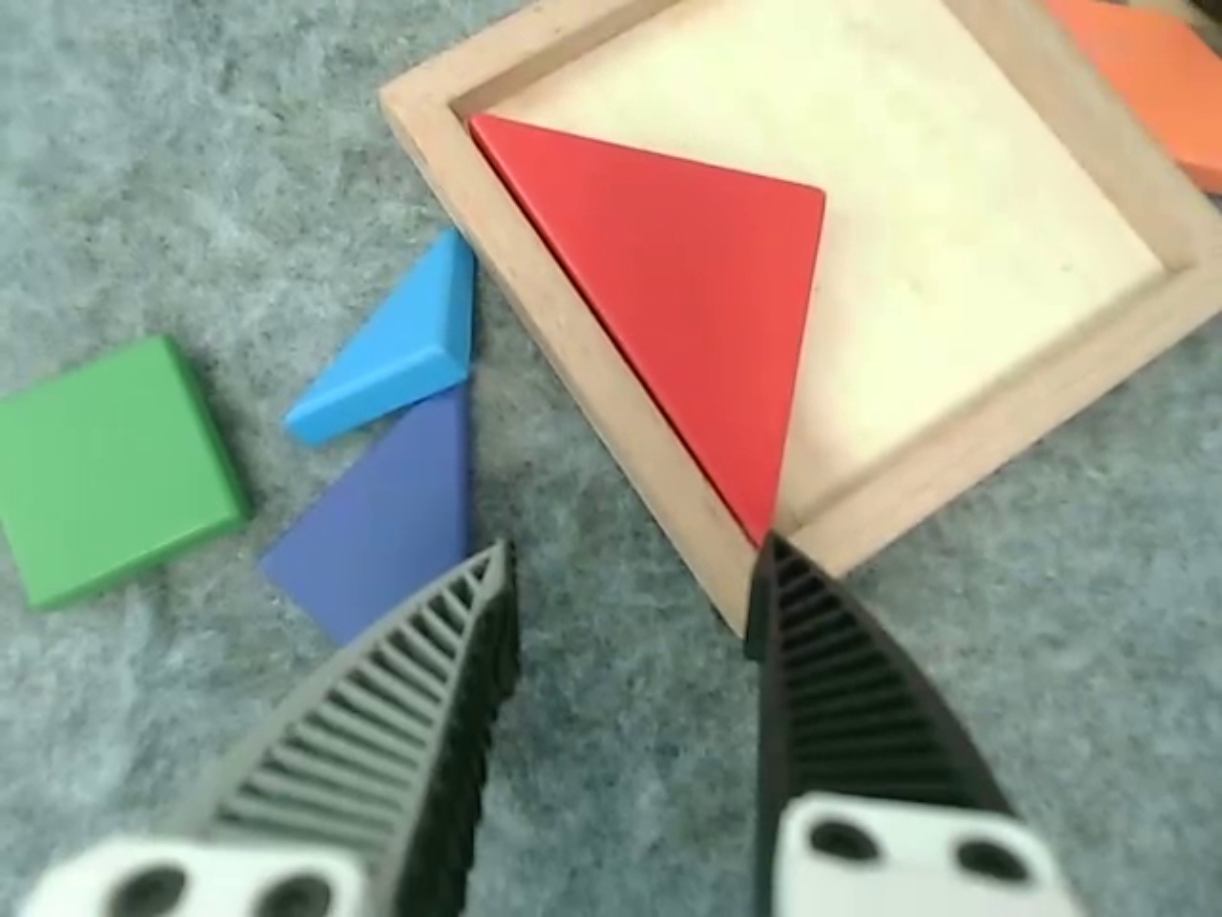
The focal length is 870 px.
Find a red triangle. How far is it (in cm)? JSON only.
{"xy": [678, 287], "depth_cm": 15.8}
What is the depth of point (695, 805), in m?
0.153
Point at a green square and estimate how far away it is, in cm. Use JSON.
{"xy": [115, 461], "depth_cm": 14.5}
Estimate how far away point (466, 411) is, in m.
0.152
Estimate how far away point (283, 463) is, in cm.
15.8
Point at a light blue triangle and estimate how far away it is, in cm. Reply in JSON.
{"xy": [392, 352], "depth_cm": 14.7}
